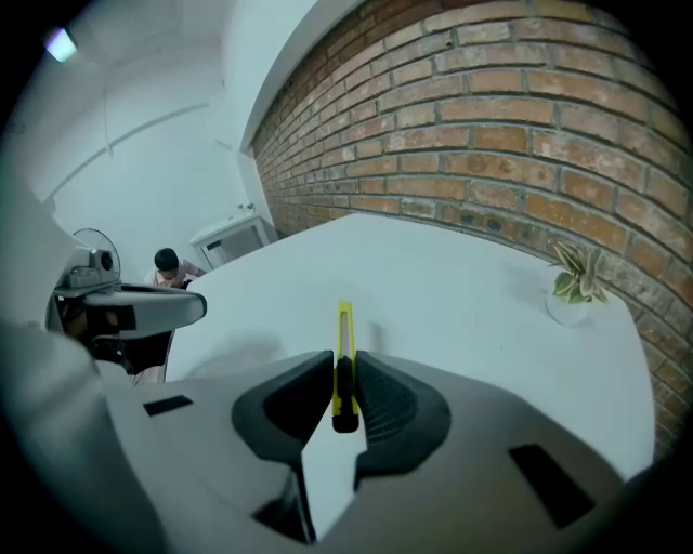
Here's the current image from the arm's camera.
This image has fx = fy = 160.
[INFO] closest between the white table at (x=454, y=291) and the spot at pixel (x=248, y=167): The white table at (x=454, y=291).
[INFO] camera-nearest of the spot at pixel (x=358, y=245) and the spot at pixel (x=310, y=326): The spot at pixel (x=310, y=326).
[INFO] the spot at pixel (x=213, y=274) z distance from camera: 367 millimetres.
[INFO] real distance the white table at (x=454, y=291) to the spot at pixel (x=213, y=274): 533 millimetres.
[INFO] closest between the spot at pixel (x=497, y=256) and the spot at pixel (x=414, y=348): The spot at pixel (x=414, y=348).
